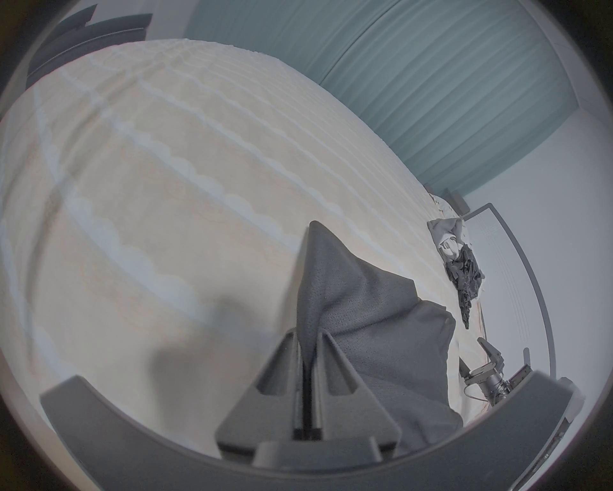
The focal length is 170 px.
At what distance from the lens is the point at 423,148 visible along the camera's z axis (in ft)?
3.71

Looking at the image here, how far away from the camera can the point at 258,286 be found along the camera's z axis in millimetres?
105

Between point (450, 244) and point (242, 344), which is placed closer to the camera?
point (242, 344)

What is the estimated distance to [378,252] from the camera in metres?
0.21

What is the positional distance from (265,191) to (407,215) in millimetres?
384

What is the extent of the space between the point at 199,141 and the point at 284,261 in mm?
140

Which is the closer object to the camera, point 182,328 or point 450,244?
point 182,328

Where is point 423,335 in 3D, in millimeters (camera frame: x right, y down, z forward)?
(152, 115, 169)

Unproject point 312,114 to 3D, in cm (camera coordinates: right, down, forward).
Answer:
(1.7, -32.0, 34.0)

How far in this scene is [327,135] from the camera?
0.31m

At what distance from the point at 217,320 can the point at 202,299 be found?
0.048 feet

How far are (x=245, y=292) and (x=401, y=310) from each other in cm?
16.4

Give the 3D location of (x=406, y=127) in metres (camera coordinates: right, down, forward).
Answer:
(0.841, -0.977, 1.056)

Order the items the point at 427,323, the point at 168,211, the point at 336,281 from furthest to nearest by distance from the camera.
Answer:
the point at 427,323 → the point at 336,281 → the point at 168,211

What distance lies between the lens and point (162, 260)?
7.7 centimetres

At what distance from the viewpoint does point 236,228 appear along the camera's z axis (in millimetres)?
114

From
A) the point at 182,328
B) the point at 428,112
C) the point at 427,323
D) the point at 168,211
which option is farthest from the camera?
the point at 428,112

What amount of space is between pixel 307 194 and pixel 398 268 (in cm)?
17.1

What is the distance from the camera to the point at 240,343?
3.27 inches

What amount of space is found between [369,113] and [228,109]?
1.42m

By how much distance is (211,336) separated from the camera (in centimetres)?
7.6

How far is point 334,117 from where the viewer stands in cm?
45.0

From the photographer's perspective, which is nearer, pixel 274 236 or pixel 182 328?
pixel 182 328
